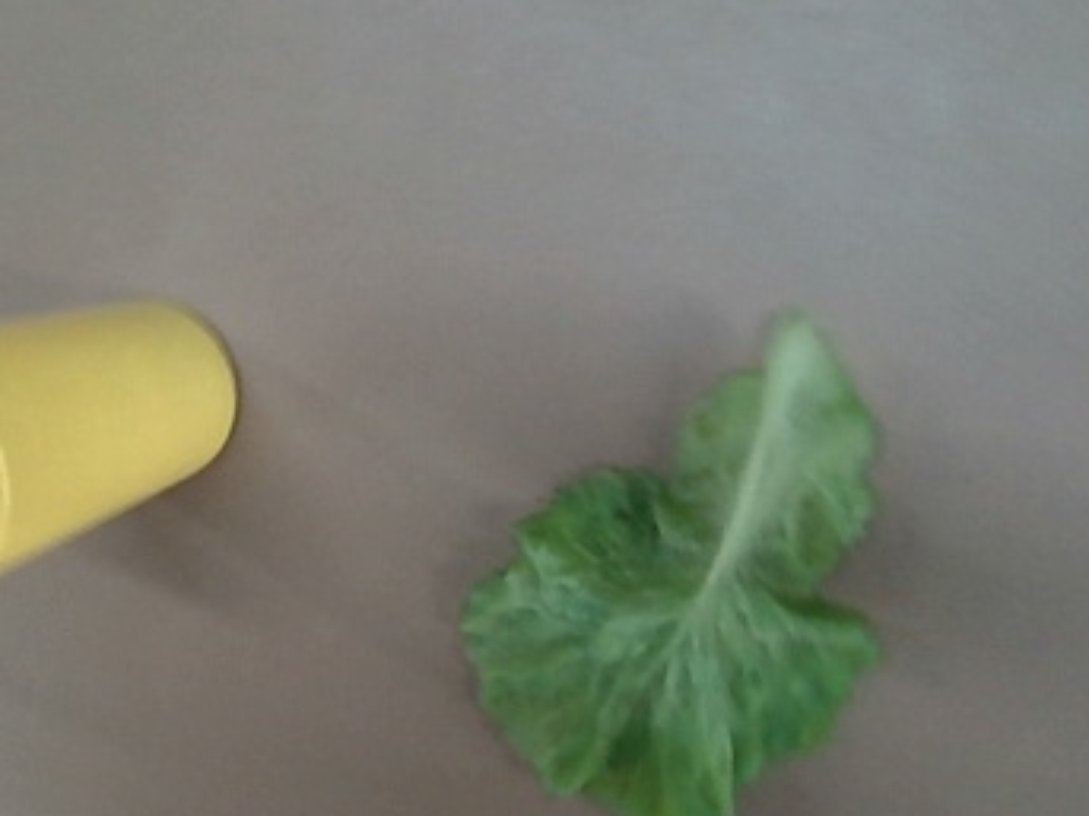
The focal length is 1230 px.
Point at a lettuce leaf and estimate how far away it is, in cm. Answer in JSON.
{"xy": [655, 649], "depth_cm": 38.2}
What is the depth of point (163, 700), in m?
0.46
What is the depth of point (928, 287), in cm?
35.1
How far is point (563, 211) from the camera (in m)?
0.38
